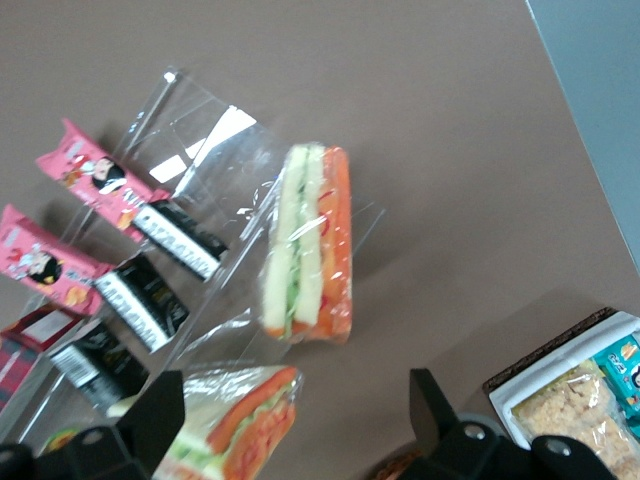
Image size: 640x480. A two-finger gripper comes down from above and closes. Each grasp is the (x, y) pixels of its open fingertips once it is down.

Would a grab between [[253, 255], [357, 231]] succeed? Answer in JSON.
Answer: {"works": true}

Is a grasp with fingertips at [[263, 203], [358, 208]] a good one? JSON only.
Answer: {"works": true}

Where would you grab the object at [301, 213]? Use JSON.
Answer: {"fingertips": [[253, 241], [361, 241]]}

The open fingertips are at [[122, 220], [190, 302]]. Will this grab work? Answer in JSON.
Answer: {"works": false, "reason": "slips"}

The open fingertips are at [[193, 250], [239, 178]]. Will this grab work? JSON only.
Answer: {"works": false, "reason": "finger_hits_object"}

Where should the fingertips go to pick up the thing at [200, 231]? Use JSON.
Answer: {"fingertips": [[169, 263], [206, 211]]}

